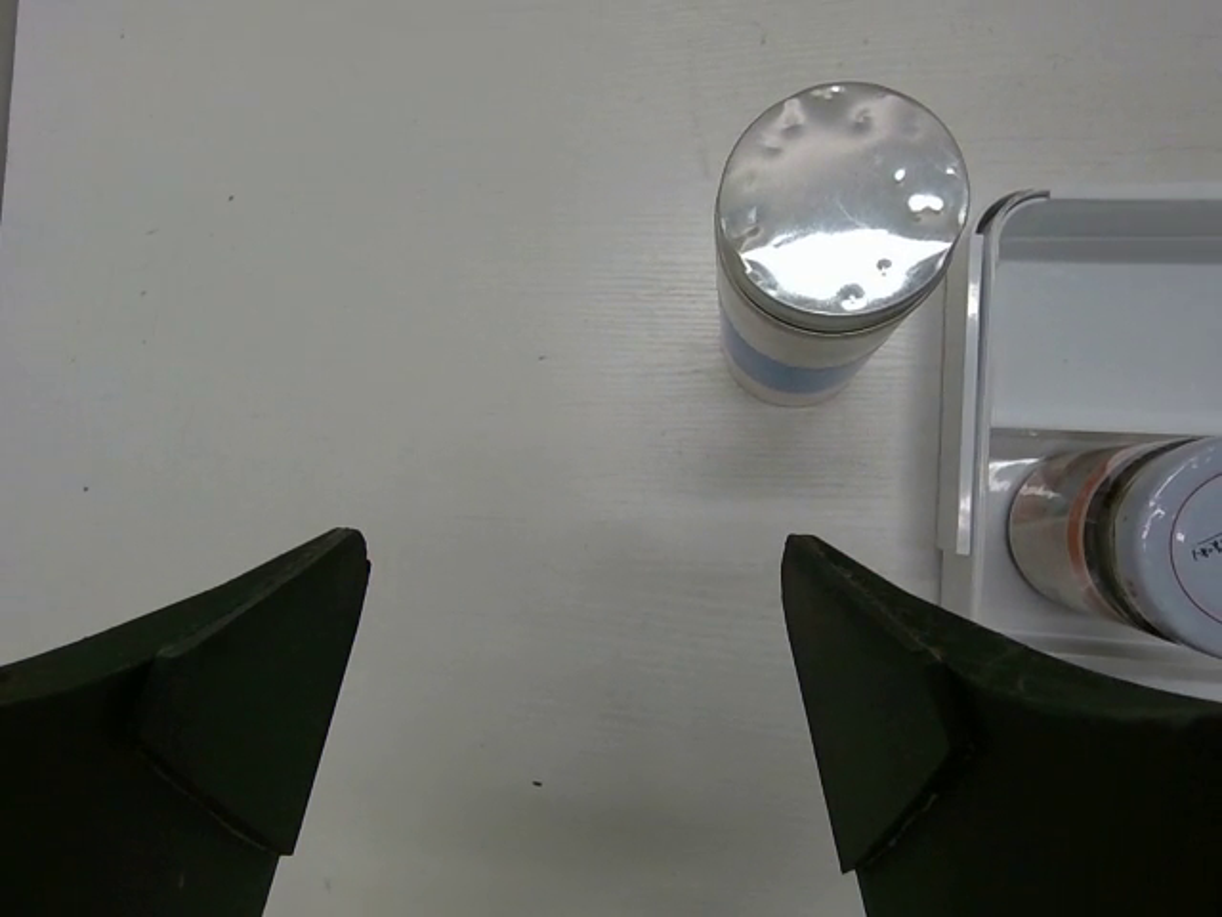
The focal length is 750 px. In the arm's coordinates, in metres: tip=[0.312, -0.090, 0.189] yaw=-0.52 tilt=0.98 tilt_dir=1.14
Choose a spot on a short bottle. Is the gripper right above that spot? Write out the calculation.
Short bottle: at (1114, 526)
Going straight down, the gripper lands at: (644, 542)
Gap right in the image ≈ 0.141 m
Gap up in the image ≈ 0.006 m
Image right, in the arm's axes = (cos(yaw), sin(yaw)) = (cos(-0.52), sin(-0.52)) = (0.868, -0.497)
Image up, in the arm's axes = (-sin(yaw), cos(yaw)) = (0.497, 0.868)
Move = gap right × image right + gap up × image up = 0.141 × (0.868, -0.497) + 0.006 × (0.497, 0.868) = (0.125, -0.065) m
Goal = tip + move = (0.312, -0.090) + (0.125, -0.065) = (0.437, -0.155) m
Distance to move = √(0.125² + (-0.065)²) = 0.141 m
Lined up (within 0.02 m)? 0.141 ≥ 0.02, so no
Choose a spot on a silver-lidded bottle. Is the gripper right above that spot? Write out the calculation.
Silver-lidded bottle: at (842, 199)
Going straight down, the gripper lands at: (644, 542)
Gap right in the image ≈ 0.059 m
Gap up in the image ≈ 0.080 m
Image right, in the arm's axes = (cos(yaw), sin(yaw)) = (cos(-0.52), sin(-0.52)) = (0.868, -0.497)
Image up, in the arm's axes = (-sin(yaw), cos(yaw)) = (0.497, 0.868)
Move = gap right × image right + gap up × image up = 0.059 × (0.868, -0.497) + 0.080 × (0.497, 0.868) = (0.091, 0.040) m
Goal = tip + move = (0.312, -0.090) + (0.091, 0.040) = (0.403, -0.050) m
Distance to move = √(0.091² + 0.040²) = 0.099 m
Lined up (within 0.02 m)? 0.099 ≥ 0.02, so no
